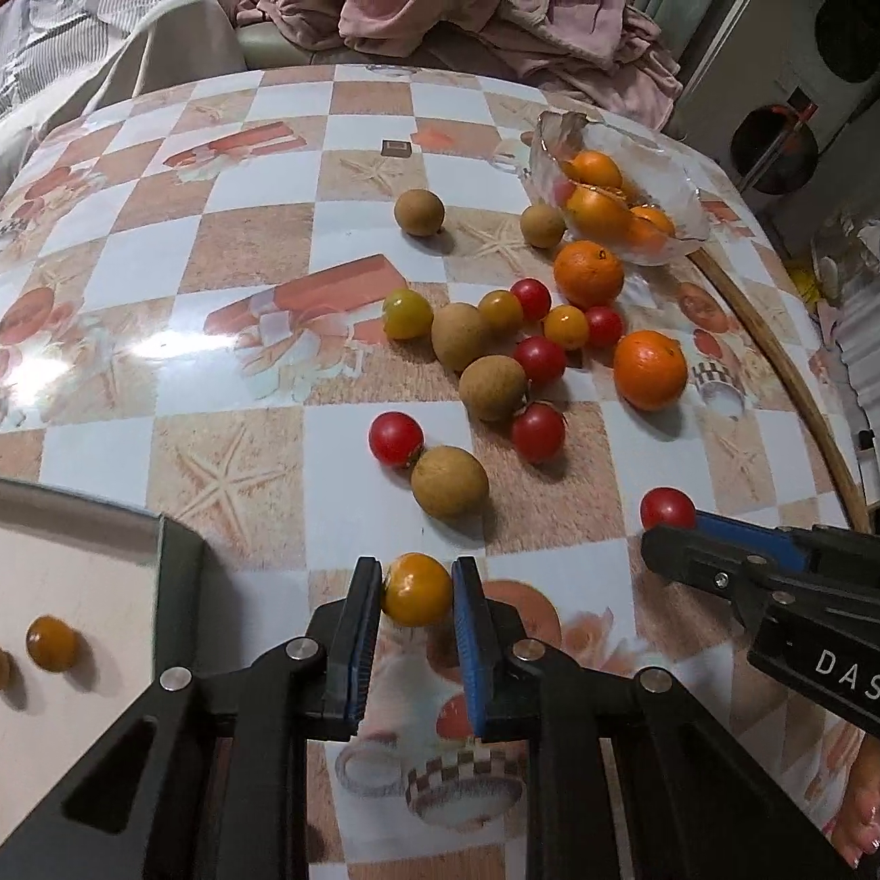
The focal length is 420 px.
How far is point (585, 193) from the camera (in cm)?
18.4
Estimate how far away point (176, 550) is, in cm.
11.3
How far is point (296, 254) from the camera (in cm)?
18.2
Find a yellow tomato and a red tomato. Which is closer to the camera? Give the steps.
Yellow tomato: pixel (418, 591), depth ≈ 11.1 cm
Red tomato: pixel (539, 426), depth ≈ 15.1 cm
Comparison: 11.1 < 15.1
Closer: yellow tomato
